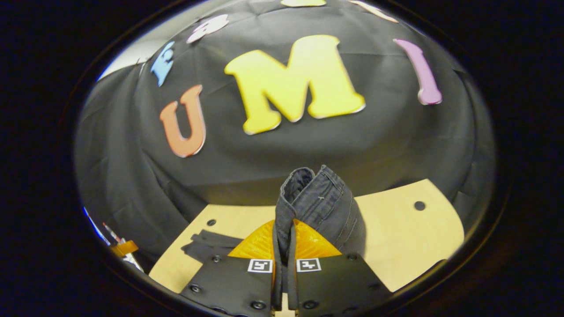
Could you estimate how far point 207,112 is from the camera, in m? 0.391 meters.
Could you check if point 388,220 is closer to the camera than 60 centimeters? yes
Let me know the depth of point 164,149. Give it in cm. Around 50.2 centimeters.
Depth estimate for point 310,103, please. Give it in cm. I'd say 32.5 centimeters.
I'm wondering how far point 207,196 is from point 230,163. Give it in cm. Looks like 29.6 centimeters.
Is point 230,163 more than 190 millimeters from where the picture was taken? yes
